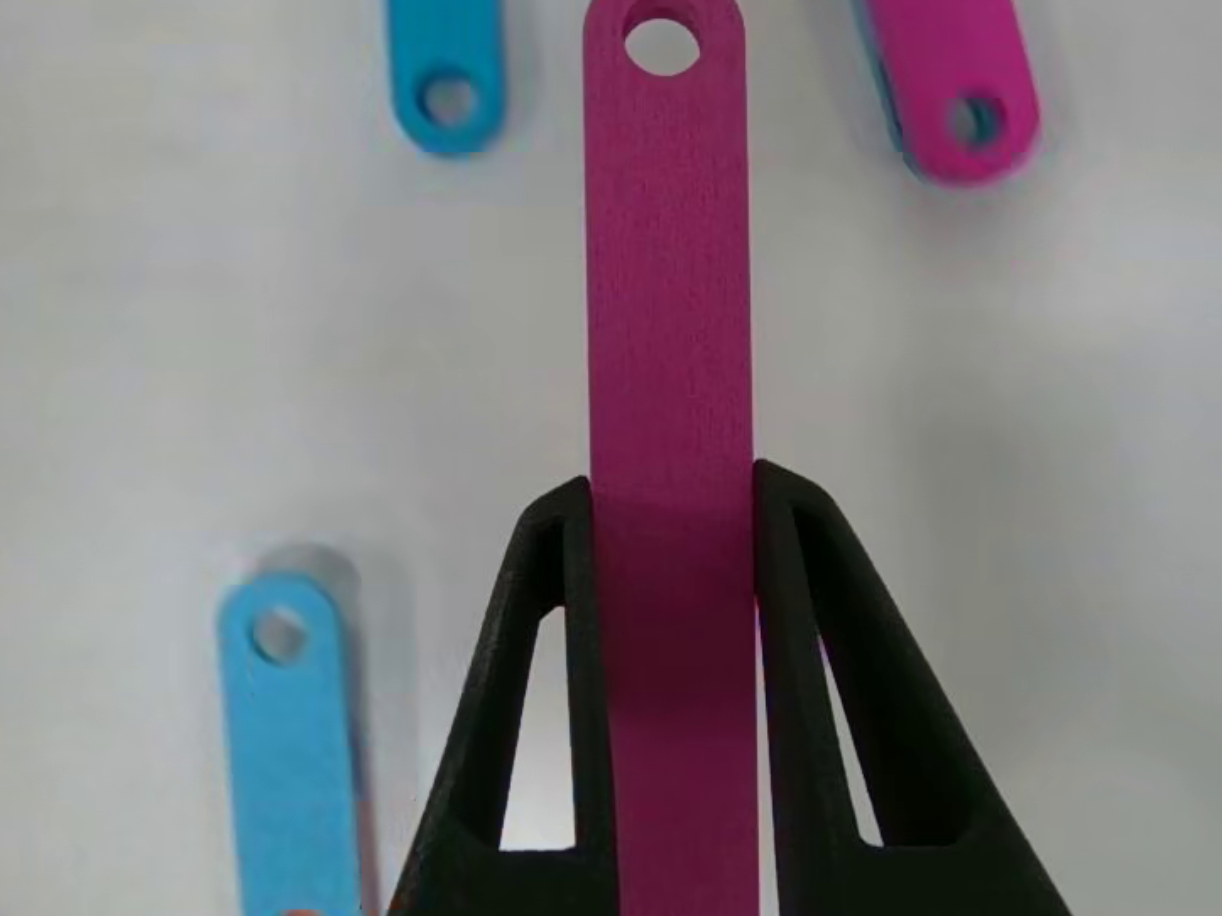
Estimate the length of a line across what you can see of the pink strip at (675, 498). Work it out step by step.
Physical size ~ 1.8 cm
Endpoints: (591, 500), (750, 497)
Apparent size = sqrt((750 - 591)**2 + (500 - 497)**2) = 159 px
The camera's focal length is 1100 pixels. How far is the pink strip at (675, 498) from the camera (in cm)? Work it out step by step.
Depth = focal length * physical size / apparent size = 1100 * 1.8 / 159 = 12.5 cm
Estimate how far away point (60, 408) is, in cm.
18.9
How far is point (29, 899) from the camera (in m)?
0.194
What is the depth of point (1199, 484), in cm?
17.9
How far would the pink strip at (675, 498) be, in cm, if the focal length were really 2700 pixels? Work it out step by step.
Depth = focal length * physical size / apparent size = 2700 * 1.8 / 159 = 30.6 cm
